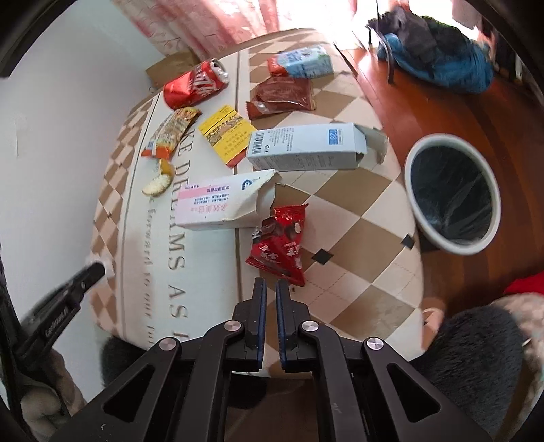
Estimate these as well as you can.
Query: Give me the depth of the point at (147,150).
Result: 29.3 cm
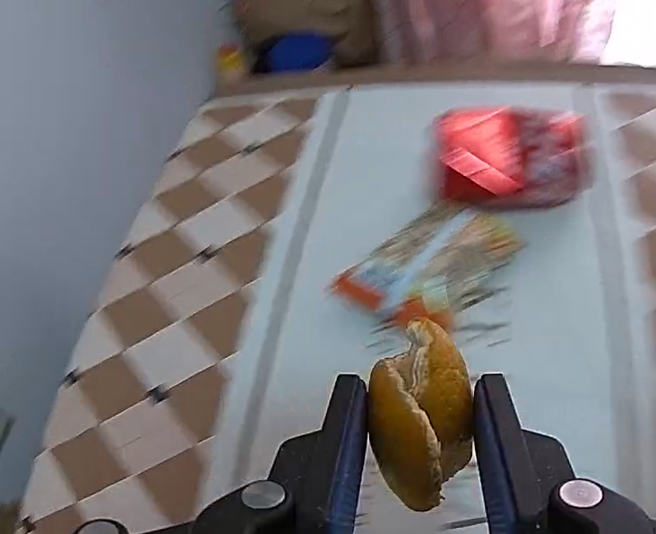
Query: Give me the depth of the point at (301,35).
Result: 112.4 cm
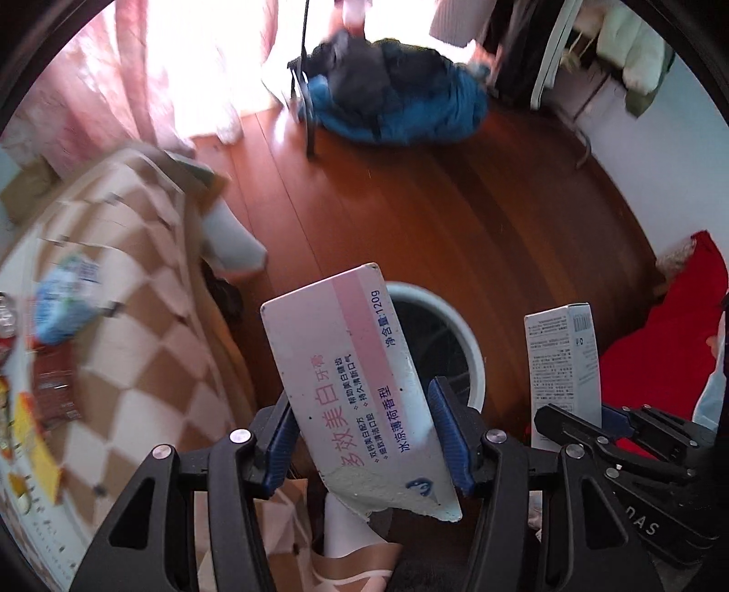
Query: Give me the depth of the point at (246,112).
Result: 79.4 cm
